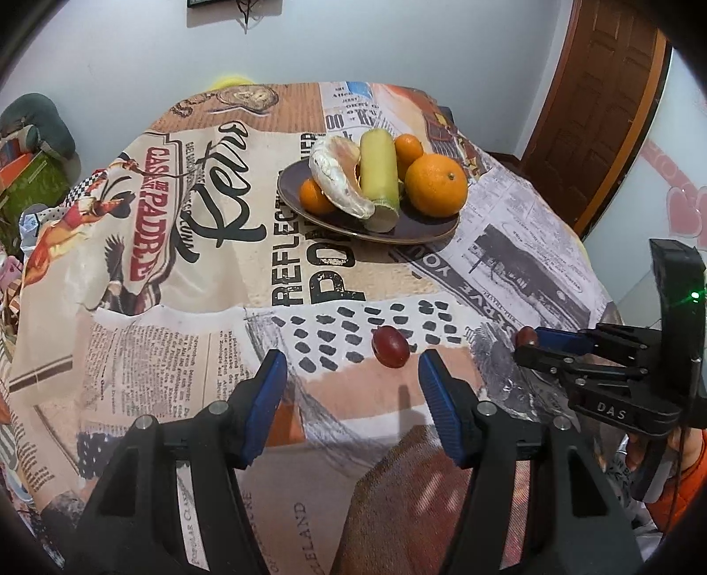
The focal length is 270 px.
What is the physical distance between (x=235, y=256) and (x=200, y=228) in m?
0.059

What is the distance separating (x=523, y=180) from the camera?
39.4 centimetres

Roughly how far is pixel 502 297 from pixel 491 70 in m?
1.817

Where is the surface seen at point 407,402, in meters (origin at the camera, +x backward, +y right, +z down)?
(-0.153, 0.033, 0.072)

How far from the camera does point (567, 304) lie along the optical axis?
0.231 metres

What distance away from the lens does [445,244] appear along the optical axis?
256 mm

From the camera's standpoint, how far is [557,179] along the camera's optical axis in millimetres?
1506

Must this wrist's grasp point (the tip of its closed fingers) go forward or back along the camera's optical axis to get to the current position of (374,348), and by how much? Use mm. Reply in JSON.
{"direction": "forward", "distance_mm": 47}

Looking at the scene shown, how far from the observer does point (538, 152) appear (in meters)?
1.577

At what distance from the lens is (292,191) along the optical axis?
0.816ft

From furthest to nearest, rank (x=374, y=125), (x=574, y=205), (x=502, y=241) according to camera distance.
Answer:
(x=574, y=205) > (x=374, y=125) > (x=502, y=241)

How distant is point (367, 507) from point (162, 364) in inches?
5.92

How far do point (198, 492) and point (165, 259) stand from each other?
0.209m

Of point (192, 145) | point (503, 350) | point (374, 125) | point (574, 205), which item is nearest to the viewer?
point (503, 350)

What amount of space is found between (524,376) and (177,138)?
0.532 m

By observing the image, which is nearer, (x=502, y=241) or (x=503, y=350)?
(x=503, y=350)

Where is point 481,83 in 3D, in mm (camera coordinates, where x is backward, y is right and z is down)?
(-1238, 816, -1285)

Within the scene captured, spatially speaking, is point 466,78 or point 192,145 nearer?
point 192,145

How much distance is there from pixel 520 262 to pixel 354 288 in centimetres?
19.2

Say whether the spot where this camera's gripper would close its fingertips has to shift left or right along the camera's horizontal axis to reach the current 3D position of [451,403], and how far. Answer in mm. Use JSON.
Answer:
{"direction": "right", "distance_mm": 33}

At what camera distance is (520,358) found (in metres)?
0.177

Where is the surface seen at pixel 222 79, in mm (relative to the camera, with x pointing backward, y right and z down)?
(-849, -587, -917)

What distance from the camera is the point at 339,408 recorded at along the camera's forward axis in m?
0.147

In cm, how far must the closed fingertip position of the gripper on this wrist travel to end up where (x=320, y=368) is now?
4.3

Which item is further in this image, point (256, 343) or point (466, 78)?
point (466, 78)

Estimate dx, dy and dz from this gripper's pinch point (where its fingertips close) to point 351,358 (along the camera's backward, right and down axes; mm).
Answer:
(-41, -1, 13)

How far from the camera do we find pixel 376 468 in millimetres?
123
